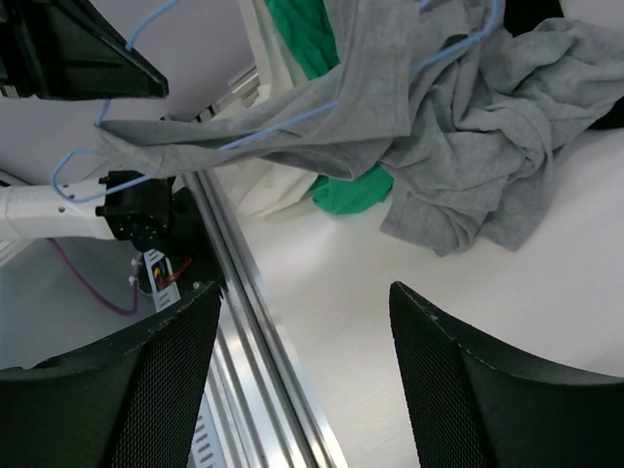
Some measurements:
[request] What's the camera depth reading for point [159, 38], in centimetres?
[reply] 62.3 cm
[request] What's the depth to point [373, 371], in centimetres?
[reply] 40.2 cm
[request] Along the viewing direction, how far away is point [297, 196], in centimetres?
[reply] 49.6 cm
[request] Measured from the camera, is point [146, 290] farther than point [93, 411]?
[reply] yes
